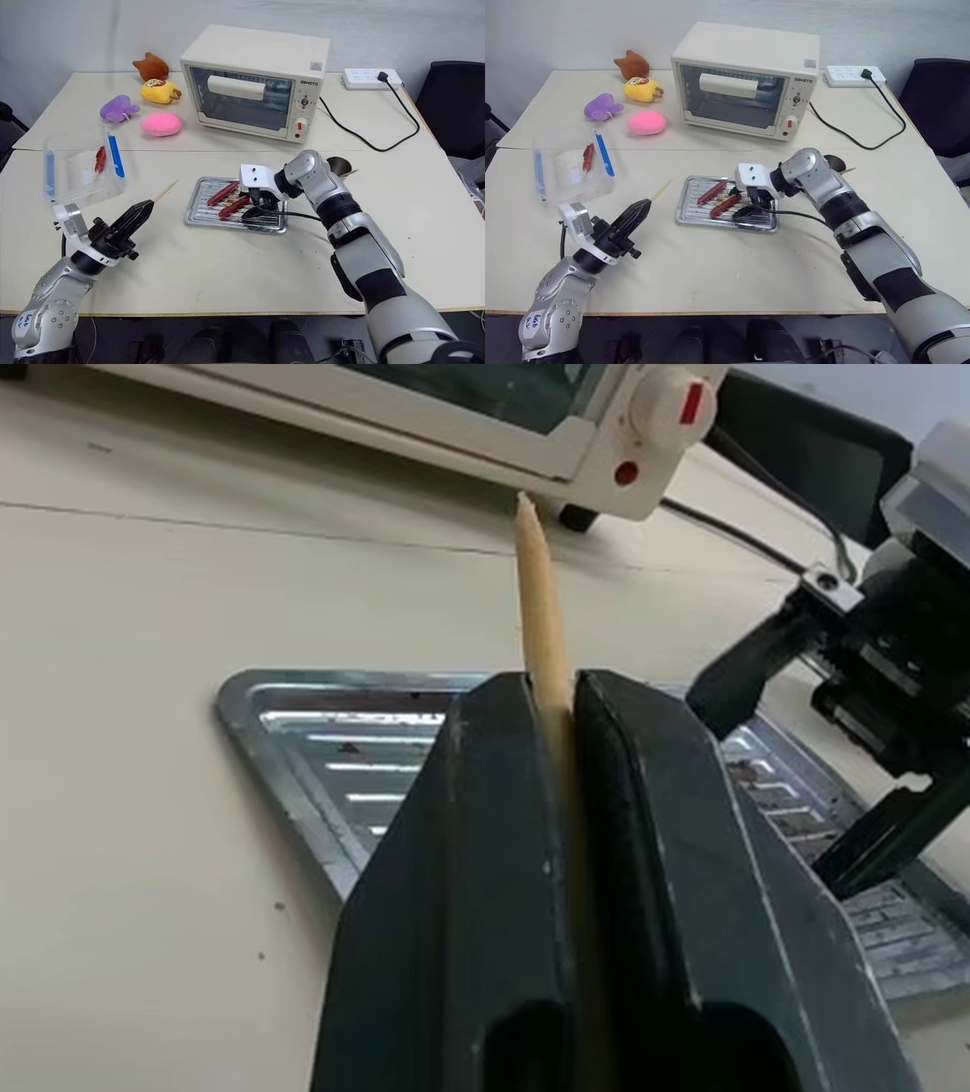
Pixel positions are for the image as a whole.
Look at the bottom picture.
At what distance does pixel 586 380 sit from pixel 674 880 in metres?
0.40

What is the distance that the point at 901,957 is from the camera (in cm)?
28.3

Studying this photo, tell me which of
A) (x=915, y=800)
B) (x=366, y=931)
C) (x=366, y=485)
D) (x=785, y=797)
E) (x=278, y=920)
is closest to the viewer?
(x=366, y=931)

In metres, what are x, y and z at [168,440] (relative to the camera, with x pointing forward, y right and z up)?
(0.374, -0.124, 0.111)

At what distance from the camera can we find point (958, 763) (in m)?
0.28

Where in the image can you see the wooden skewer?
(546, 611)

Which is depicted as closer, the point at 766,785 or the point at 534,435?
the point at 766,785

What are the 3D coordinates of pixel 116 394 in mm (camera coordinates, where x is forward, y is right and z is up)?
(389, -151, 135)

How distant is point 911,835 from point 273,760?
17.4cm

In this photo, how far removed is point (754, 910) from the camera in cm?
6.5

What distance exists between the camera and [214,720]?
0.789 feet

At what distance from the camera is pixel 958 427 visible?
0.25m

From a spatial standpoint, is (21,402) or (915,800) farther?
(21,402)

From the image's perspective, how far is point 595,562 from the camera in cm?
47.9

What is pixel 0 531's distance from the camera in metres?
0.27

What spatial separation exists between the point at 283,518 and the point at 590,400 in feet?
0.51

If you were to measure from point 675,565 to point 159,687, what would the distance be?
356 millimetres

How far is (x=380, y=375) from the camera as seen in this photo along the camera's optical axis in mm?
389
